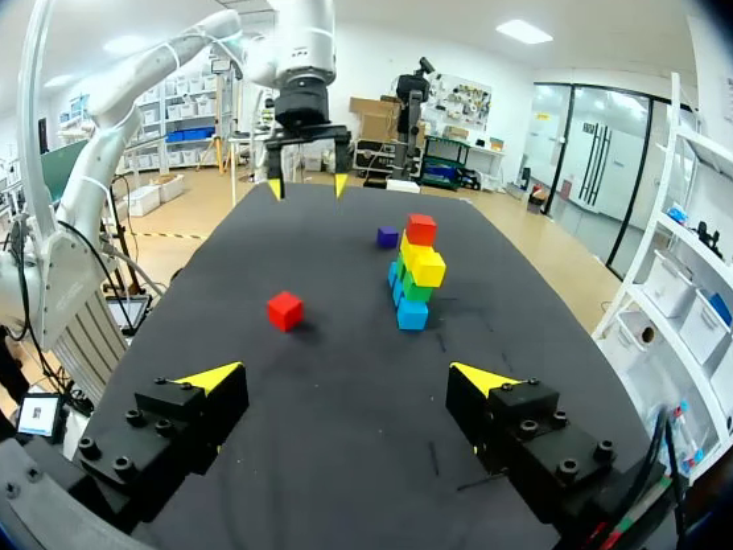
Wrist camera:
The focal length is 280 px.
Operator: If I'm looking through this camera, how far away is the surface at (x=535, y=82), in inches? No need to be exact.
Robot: ~131 inches
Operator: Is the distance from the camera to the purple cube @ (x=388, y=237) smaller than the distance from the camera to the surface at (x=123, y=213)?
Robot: yes
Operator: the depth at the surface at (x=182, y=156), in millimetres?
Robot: ~3614 millimetres
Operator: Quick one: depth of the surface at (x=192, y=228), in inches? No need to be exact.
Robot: ~82 inches
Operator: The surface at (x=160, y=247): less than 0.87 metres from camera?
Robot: no
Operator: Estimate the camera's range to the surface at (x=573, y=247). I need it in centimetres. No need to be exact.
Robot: ~284 centimetres
